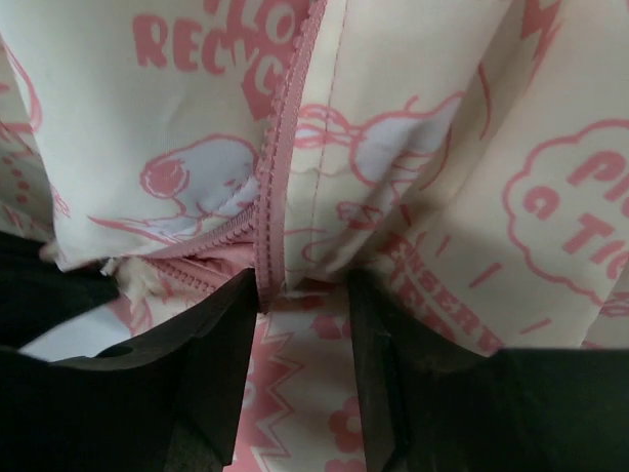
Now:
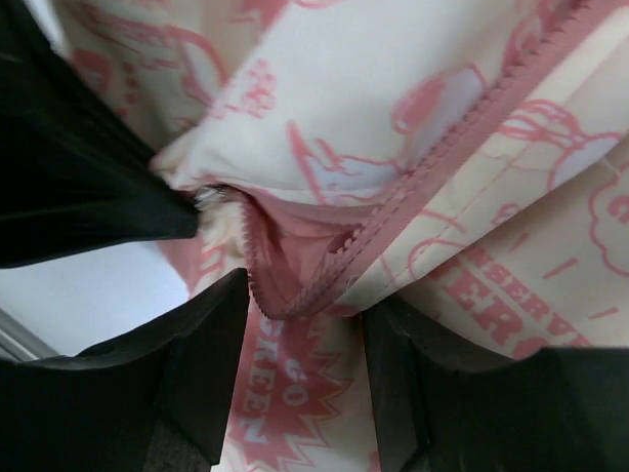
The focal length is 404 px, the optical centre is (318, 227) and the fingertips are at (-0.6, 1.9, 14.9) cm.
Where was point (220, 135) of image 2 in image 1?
[62, 232]
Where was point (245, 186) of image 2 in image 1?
[114, 255]
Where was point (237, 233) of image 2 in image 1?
[149, 283]
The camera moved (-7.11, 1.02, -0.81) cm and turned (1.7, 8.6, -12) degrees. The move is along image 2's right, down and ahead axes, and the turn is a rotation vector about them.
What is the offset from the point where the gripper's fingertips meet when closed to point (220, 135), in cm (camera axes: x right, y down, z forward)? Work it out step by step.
Same point in image 1: (62, 232)
Lens distortion: small
With the camera's turn undone = (62, 232) rotated by (-1.7, -8.6, 12) degrees = (-28, 179)
Disparity in x = -28 − 220 = -248 px
Pixels from centre = -28 − 318 = -346 px
Depth = (focal length × move right − pixels from centre × move ahead) / disparity = (404 × (-7.11) − (-346) × (-0.81)) / (-248) = (-2872.44 − 280.26) / (-248) = -3152.7 / (-248) = 12.7 cm
Right of the camera = (x − centre x) × depth / focal length = (220 − 318) × 12.7 / 404 = -3.1 cm
Down from the camera = (y − centre y) × depth / focal length = (135 − 227) × 12.7 / 404 = -2.9 cm
From the fingertips = (right, down, depth) − fingertips = (-3.1, -2.9, 12.7) − (-0.6, 1.9, 14.9) = (-2.5, -4.8, -2.2) cm
Would the fingertips close on that exact spot? no
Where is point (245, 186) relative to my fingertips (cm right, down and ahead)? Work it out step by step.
Same point in image 1: (114, 255)
Lens distortion: small
With the camera's turn undone = (114, 255) rotated by (-1.7, -8.6, 12) degrees = (28, 216)
Disparity in x = 28 − 245 = -217 px
Pixels from centre = 28 − 318 = -290 px
Depth = (focal length × move right − pixels from centre × move ahead) / disparity = (404 × (-7.11) − (-290) × (-0.81)) / (-217) = (-2872.44 − 234.9) / (-217) = -3107.34 / (-217) = 14.3 cm
Right of the camera = (x − centre x) × depth / focal length = (245 − 318) × 14.3 / 404 = -2.6 cm
Down from the camera = (y − centre y) × depth / focal length = (186 − 227) × 14.3 / 404 = -1.5 cm
From the fingertips = (right, down, depth) − fingertips = (-2.6, -1.5, 14.3) − (-0.6, 1.9, 14.9) = (-2.0, -3.4, -0.6) cm
Would the fingertips close on that exact spot? no
